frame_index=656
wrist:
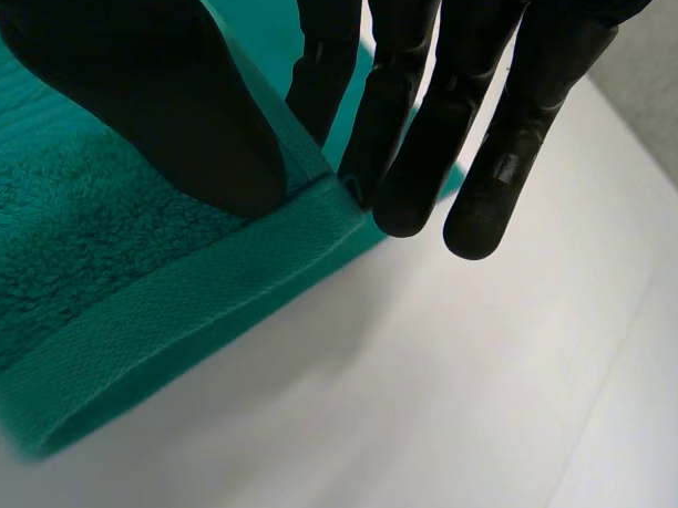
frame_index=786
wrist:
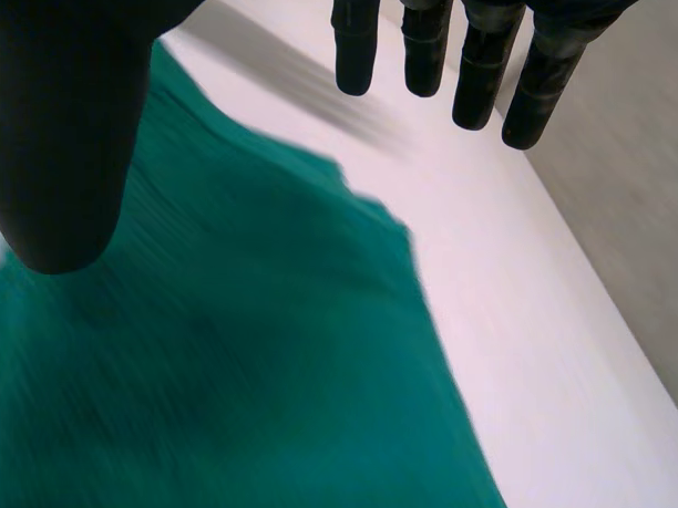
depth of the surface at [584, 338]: 470 millimetres
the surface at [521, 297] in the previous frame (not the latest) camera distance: 292 millimetres
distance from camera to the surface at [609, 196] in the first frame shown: 427 millimetres
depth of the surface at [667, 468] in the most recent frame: 423 millimetres
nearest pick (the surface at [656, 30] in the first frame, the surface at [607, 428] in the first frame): the surface at [607, 428] in the first frame
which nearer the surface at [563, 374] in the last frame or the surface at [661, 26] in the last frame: the surface at [563, 374] in the last frame
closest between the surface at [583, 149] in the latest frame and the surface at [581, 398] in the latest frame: the surface at [581, 398] in the latest frame
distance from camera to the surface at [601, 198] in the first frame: 412 millimetres
